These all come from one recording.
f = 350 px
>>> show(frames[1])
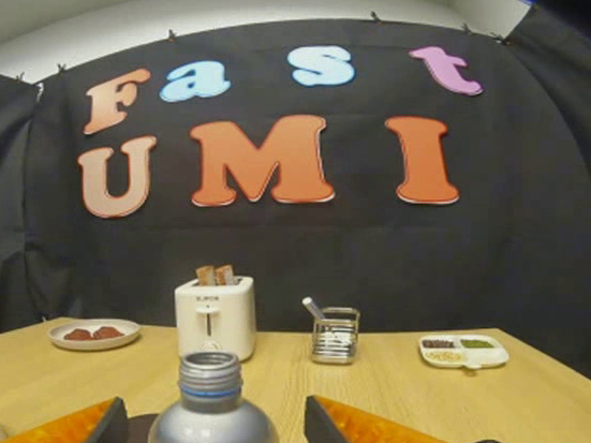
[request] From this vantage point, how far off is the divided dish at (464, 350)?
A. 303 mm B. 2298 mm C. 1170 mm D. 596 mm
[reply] D. 596 mm
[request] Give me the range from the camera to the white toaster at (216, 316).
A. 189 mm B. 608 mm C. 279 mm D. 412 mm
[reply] B. 608 mm
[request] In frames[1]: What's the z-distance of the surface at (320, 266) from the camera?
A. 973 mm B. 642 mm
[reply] A. 973 mm
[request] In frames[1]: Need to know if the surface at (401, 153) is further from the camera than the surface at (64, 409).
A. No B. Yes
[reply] B. Yes
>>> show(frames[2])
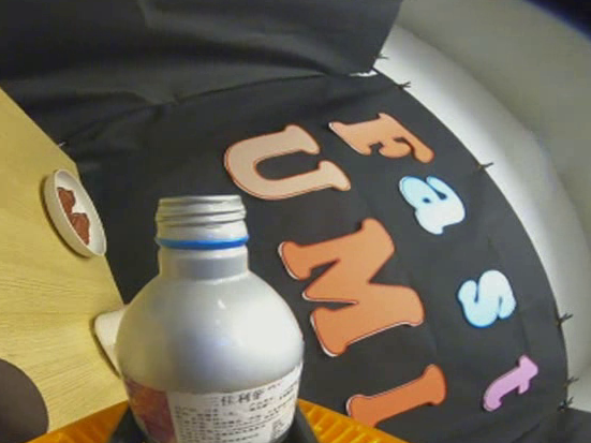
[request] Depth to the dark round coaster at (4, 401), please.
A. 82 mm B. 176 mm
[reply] B. 176 mm
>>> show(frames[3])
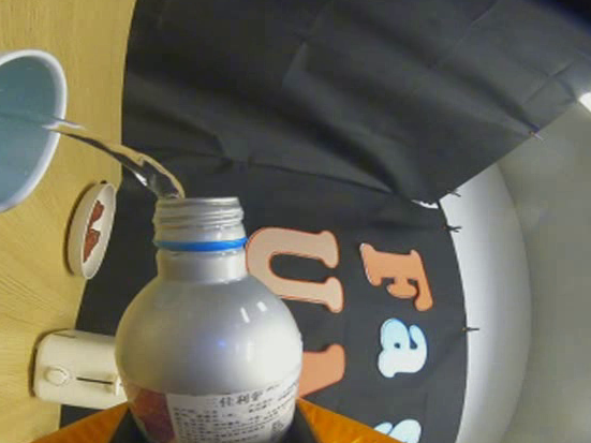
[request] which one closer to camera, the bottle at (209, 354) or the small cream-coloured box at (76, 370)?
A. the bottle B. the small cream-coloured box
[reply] A. the bottle
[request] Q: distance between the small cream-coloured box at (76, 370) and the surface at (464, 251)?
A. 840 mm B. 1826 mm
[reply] B. 1826 mm
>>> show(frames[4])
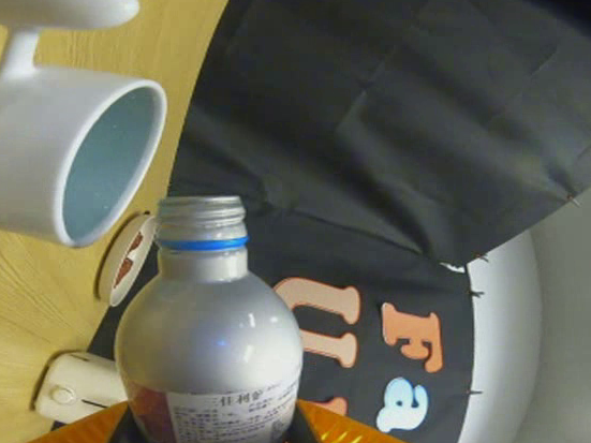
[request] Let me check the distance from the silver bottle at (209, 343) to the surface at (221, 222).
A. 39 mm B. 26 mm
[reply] A. 39 mm
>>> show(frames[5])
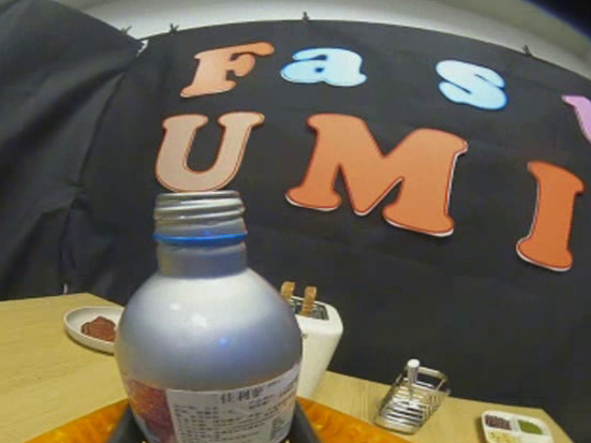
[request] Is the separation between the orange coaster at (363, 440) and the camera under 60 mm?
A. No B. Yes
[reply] A. No
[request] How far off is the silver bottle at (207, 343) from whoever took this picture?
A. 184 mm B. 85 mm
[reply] B. 85 mm
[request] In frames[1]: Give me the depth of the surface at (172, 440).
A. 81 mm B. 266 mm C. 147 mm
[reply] C. 147 mm
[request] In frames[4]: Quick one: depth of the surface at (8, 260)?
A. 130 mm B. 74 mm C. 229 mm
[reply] C. 229 mm
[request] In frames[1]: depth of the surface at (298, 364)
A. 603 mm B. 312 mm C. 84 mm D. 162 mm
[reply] A. 603 mm
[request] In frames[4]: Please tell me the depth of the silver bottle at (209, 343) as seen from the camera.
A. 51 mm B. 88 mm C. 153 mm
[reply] B. 88 mm
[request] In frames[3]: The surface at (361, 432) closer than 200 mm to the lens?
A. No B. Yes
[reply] B. Yes
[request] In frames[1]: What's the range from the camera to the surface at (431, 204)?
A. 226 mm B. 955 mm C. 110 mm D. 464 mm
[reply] B. 955 mm
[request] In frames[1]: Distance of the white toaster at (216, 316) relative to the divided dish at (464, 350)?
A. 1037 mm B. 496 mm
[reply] B. 496 mm
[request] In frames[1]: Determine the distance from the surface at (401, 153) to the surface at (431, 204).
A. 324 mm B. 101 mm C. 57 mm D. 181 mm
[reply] D. 181 mm
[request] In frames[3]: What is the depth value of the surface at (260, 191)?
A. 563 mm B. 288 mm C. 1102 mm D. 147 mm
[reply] C. 1102 mm
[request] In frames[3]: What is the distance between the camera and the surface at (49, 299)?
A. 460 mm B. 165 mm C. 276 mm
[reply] A. 460 mm
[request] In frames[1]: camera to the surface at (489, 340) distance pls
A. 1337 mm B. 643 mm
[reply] B. 643 mm
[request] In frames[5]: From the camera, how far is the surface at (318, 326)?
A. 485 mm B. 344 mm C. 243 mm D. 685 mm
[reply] A. 485 mm
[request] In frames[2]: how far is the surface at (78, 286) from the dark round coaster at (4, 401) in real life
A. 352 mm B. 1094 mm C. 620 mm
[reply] A. 352 mm
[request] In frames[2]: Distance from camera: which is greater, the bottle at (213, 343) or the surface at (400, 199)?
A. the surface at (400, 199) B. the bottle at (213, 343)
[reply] A. the surface at (400, 199)
